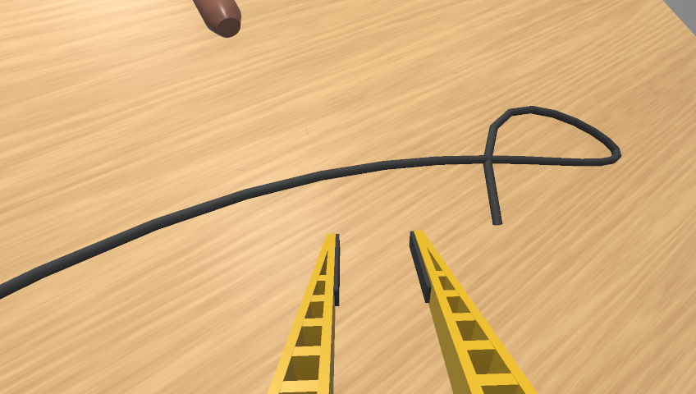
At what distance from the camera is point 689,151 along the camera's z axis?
0.246m

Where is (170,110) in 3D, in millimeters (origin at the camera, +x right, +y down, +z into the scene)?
(-91, -45, 167)

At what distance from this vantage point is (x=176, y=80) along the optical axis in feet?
0.567

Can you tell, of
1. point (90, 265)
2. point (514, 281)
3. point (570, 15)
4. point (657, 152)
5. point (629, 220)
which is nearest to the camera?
point (90, 265)

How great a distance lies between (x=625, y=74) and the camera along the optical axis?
25.8 centimetres

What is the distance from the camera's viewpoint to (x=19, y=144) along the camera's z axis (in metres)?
0.147

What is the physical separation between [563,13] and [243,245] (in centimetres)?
30.5

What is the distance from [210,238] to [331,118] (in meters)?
0.091

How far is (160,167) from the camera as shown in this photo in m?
0.157

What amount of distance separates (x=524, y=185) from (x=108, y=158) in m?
0.228

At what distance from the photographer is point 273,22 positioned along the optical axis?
0.199m

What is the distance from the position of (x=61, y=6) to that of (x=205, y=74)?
81 mm

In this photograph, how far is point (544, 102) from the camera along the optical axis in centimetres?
22.8

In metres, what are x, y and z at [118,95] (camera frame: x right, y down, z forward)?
(-0.115, -0.051, 0.164)

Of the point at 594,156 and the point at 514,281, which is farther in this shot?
the point at 594,156

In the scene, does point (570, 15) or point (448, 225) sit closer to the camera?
point (448, 225)

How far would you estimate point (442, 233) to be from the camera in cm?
17.9
